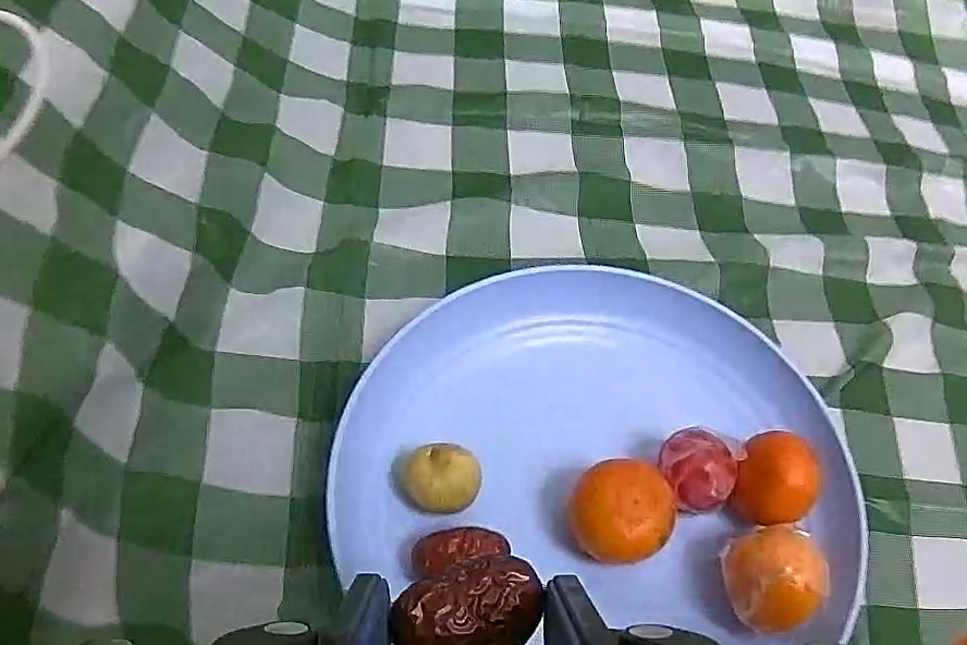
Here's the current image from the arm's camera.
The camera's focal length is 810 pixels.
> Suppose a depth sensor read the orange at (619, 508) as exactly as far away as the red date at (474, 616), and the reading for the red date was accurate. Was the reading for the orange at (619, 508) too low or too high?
too low
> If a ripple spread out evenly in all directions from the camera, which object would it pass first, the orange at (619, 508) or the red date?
the red date
